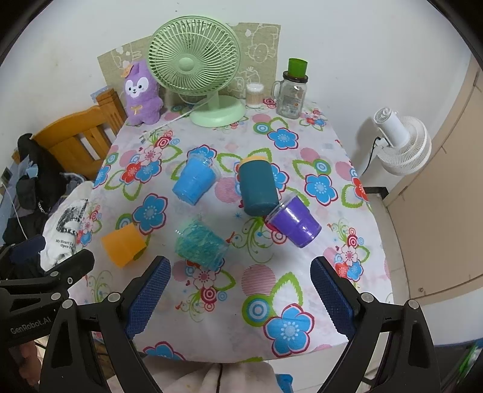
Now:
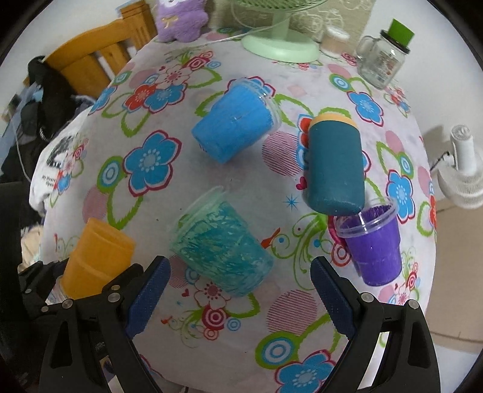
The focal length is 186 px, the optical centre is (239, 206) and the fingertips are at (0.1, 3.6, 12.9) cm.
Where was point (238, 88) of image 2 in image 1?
[192, 159]
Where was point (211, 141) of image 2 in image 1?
[184, 194]
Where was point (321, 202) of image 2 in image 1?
[249, 208]
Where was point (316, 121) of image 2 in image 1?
[240, 164]
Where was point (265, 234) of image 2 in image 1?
[226, 237]
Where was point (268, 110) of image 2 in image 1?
[210, 169]
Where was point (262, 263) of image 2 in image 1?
[227, 252]
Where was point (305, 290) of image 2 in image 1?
[261, 263]
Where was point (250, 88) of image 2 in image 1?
[198, 158]
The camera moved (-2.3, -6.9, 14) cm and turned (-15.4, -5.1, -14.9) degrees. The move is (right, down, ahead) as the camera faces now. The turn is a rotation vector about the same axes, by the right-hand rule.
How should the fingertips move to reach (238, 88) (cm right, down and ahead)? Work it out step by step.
In image 1: (192, 159)
Lens distortion: too large to triangulate
Estimated depth ~ 16.3 cm
Right of the camera ~ -0.1 cm
Down from the camera ~ -12.2 cm
Offset = (right, down, depth) - fingertips = (-0.1, -12.2, 16.3) - (0.1, 3.6, 12.9) = (-0.2, -15.8, 3.4) cm
Would the fingertips close on that exact spot? no
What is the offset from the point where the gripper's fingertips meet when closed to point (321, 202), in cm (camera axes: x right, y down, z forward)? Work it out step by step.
In image 1: (249, 208)
Lens distortion: too large to triangulate
Estimated depth ~ 16.6 cm
Right of the camera ~ 7.8 cm
Down from the camera ~ -0.5 cm
Offset = (right, down, depth) - fingertips = (7.8, -0.5, 16.6) - (0.1, 3.6, 12.9) = (7.7, -4.1, 3.7) cm
Would the fingertips close on that exact spot? no
